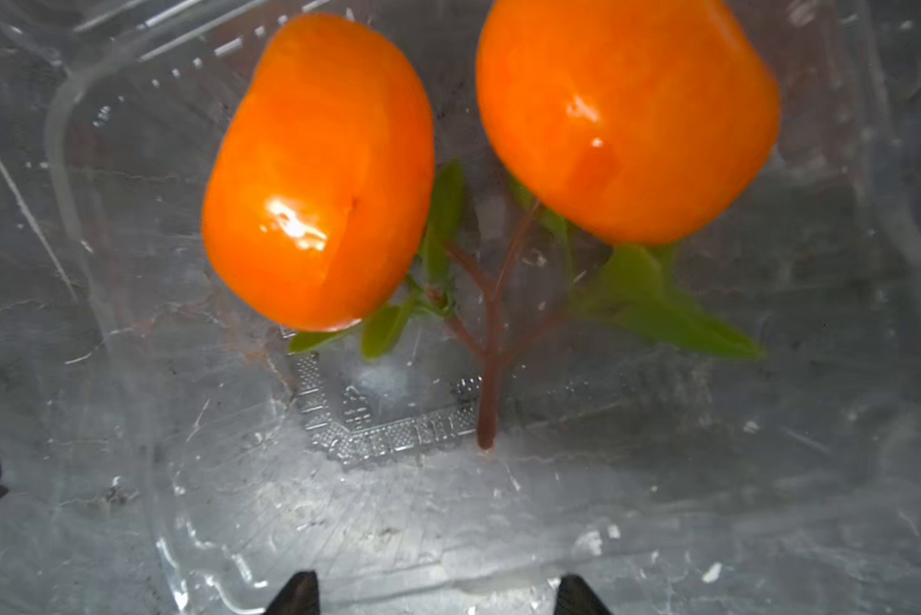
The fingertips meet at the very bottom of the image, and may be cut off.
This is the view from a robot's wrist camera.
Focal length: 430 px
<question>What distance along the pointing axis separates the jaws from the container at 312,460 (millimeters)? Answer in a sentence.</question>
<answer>Projected onto the approach axis, the distance from the fingertips to the container at 312,460 comes to 61 mm.</answer>
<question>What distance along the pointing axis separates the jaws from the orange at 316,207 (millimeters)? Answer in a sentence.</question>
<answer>Projected onto the approach axis, the distance from the fingertips to the orange at 316,207 comes to 25 mm.</answer>
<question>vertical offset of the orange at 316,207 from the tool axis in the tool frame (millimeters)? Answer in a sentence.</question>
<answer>For the arm to point straight at the orange at 316,207, its up/down shift in the tool frame is 73 mm up.</answer>
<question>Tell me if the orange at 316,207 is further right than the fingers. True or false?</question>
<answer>False</answer>
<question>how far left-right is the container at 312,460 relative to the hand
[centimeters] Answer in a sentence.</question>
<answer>Centering the tool tip on the container at 312,460 calls for a sideways translation of 4.8 cm to the left.</answer>
